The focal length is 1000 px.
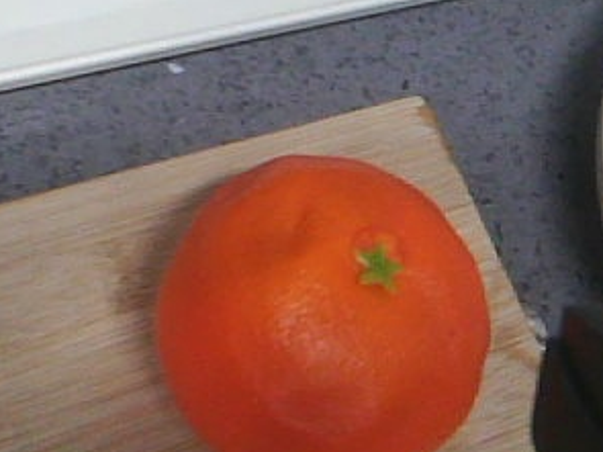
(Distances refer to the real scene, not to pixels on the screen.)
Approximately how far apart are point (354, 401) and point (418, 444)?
0.018 metres

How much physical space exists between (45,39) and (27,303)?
7.6 cm

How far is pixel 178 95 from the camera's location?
0.898ft

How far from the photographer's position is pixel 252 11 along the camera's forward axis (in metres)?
0.283

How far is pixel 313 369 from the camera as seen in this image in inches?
7.49

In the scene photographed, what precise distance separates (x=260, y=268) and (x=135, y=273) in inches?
2.14

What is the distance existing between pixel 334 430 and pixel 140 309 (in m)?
0.066

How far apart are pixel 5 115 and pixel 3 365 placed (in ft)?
0.227

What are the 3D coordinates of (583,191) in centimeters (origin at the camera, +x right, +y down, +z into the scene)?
(8.2, -1.1, 30.5)

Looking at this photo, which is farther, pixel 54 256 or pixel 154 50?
pixel 154 50

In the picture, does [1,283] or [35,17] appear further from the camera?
[35,17]

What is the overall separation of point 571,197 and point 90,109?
14.2 centimetres

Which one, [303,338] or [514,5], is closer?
[303,338]

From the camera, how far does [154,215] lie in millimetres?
245

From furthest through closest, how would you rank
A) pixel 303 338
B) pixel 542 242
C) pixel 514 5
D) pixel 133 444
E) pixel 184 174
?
pixel 514 5, pixel 542 242, pixel 184 174, pixel 133 444, pixel 303 338

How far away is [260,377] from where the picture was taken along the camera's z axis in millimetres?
191

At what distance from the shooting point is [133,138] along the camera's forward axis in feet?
0.872

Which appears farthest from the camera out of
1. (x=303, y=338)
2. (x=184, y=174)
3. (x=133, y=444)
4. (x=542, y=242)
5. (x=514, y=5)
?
(x=514, y=5)

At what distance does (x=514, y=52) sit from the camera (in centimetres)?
31.3

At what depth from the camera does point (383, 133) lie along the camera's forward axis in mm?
271

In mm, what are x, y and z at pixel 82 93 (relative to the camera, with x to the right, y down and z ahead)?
(-59, -36, 266)

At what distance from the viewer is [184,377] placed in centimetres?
20.4

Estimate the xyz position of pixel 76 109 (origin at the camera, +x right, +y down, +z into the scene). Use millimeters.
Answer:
(-60, -31, 264)
